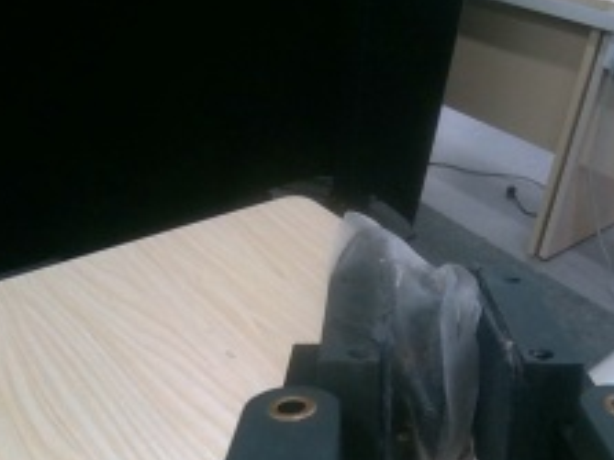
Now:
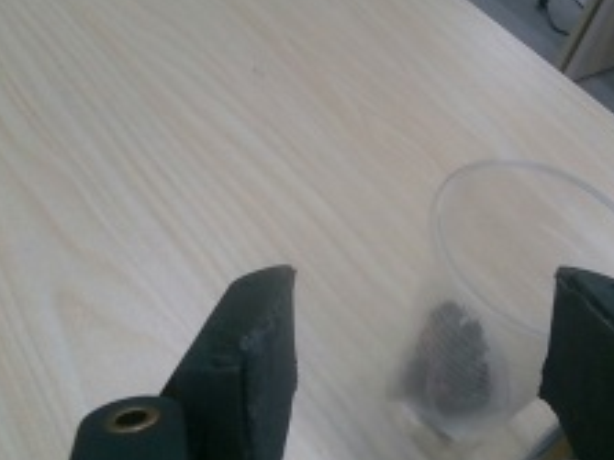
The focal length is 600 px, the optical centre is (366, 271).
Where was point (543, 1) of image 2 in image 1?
[511, 191]
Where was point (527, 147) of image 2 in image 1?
hidden
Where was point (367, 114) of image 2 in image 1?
hidden
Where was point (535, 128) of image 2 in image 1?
hidden
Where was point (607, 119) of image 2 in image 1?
hidden
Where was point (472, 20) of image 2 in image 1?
hidden
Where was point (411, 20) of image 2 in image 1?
hidden
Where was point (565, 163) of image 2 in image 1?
hidden
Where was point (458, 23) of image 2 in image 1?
hidden
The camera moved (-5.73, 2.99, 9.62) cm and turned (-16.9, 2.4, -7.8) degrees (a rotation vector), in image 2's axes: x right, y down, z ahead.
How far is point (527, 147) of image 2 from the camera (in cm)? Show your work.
In image 1: hidden, so can't triangulate
Depth ≈ 36.1 cm
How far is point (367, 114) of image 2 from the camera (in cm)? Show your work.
In image 1: hidden, so can't triangulate
Depth ≈ 34.4 cm
